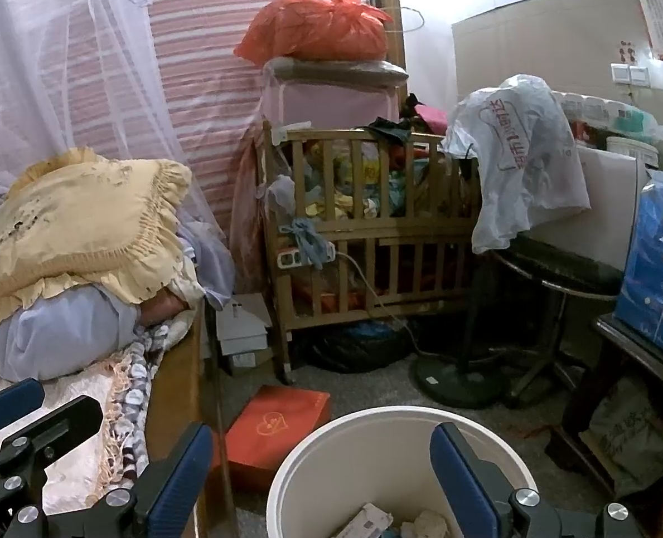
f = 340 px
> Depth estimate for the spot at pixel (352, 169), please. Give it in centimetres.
Approximately 101.0 centimetres.
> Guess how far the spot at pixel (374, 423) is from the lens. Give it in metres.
0.362 metres.
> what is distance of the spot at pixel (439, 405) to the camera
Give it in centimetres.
It's roughly 100.1 centimetres from the lens.
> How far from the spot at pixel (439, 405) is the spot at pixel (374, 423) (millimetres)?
Close to 749 millimetres.
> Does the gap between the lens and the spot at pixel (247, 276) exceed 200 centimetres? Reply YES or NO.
NO
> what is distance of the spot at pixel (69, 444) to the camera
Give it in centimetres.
I'd estimate 9.4 centimetres.
